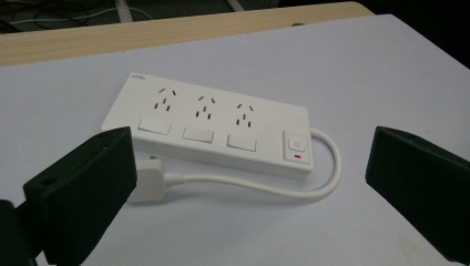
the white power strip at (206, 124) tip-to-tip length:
20.9 cm
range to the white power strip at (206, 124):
25.1 cm
